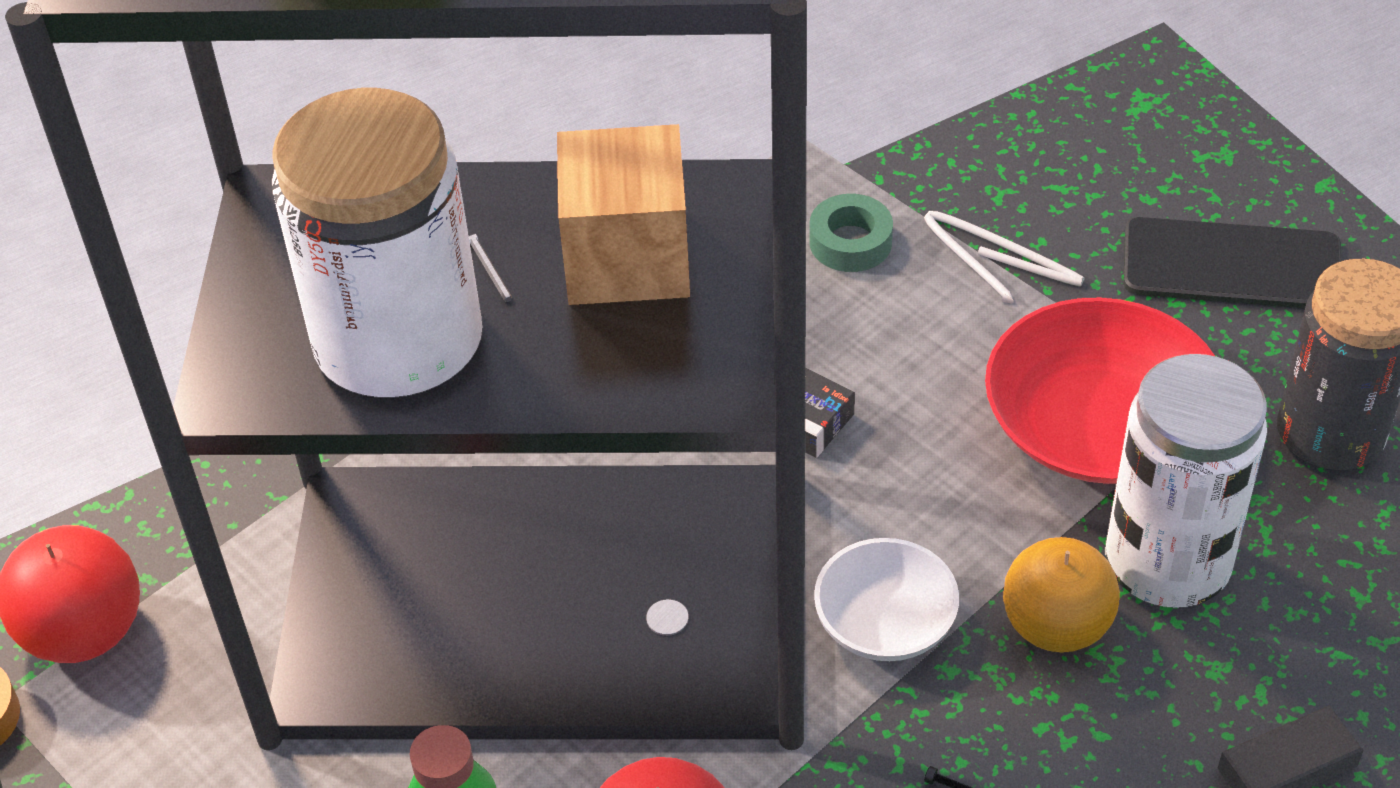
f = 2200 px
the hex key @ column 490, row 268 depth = 111 cm
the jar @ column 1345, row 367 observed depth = 129 cm
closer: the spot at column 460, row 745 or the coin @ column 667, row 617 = the spot at column 460, row 745
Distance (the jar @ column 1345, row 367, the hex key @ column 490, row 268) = 52 cm
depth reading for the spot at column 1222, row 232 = 149 cm
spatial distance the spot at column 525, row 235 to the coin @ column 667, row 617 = 27 cm
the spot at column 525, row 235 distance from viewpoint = 113 cm
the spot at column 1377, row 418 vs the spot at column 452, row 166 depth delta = 32 cm
